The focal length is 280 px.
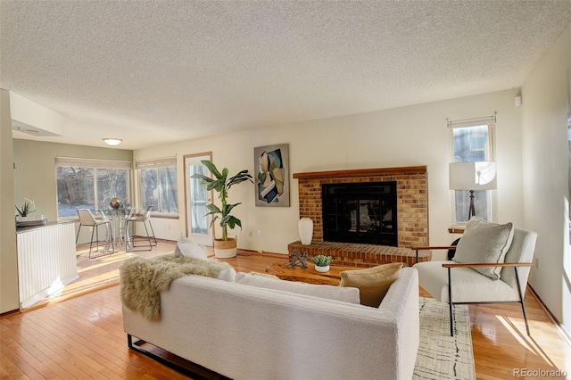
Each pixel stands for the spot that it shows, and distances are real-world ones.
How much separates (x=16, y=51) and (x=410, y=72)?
11.5 feet

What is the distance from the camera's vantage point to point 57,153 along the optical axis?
20.6ft

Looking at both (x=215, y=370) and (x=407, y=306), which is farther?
(x=215, y=370)

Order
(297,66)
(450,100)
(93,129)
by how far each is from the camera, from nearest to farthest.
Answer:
(297,66) < (450,100) < (93,129)

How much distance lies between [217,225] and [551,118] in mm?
5431

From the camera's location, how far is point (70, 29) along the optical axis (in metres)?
1.97

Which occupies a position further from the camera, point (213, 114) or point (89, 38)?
point (213, 114)

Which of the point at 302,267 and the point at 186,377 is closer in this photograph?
the point at 186,377

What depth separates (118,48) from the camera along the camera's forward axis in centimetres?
226

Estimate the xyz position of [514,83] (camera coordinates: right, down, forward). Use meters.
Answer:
(2.69, -1.25, 3.33)

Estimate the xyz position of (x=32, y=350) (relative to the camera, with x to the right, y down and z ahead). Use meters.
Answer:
(-2.06, 1.31, 2.31)

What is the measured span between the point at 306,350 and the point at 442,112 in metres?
3.76

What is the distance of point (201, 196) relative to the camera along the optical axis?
6473mm

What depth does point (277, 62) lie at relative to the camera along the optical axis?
2605mm

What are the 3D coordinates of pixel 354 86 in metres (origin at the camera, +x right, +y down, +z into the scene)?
(0.80, -1.20, 3.26)

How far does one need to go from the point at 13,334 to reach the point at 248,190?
3.78 meters

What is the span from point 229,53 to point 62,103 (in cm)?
266

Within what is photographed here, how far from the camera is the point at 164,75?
281 centimetres

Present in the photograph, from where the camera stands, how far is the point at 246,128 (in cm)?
543

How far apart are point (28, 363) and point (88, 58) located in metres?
2.45

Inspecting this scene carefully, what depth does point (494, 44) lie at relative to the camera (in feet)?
7.79

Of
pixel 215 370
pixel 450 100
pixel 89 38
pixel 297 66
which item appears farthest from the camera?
pixel 450 100

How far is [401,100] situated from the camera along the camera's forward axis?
12.6 feet
